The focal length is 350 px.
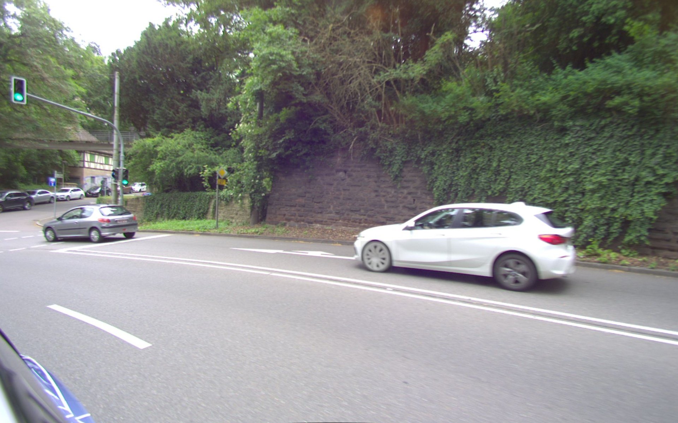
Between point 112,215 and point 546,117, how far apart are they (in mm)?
14749

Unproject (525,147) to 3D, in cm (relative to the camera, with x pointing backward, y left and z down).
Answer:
(-992, -542, -173)

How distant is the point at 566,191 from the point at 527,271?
15.1 ft

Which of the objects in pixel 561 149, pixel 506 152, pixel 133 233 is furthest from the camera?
pixel 133 233

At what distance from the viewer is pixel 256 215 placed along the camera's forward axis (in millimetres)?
16297

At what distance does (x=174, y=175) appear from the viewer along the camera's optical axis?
738 inches

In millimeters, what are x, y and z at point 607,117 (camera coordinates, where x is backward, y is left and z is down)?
(-8659, -6739, -2230)

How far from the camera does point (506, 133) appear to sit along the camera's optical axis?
1027 centimetres

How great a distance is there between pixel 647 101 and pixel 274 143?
38.6 ft

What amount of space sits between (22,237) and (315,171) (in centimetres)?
1377

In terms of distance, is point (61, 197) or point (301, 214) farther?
point (61, 197)

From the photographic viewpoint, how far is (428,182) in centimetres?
1181

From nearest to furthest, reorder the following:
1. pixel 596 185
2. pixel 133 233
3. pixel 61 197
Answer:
pixel 596 185, pixel 133 233, pixel 61 197

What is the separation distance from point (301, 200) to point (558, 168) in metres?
9.18

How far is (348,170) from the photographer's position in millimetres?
13830

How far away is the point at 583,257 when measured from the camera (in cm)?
527

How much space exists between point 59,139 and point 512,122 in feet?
140

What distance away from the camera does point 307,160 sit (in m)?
14.7

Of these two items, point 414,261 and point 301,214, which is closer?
point 414,261

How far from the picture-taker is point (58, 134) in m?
36.4

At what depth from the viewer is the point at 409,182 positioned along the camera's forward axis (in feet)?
40.4

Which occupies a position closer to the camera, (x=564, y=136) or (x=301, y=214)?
(x=564, y=136)

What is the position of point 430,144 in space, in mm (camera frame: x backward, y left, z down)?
(-11819, -3242, -2157)
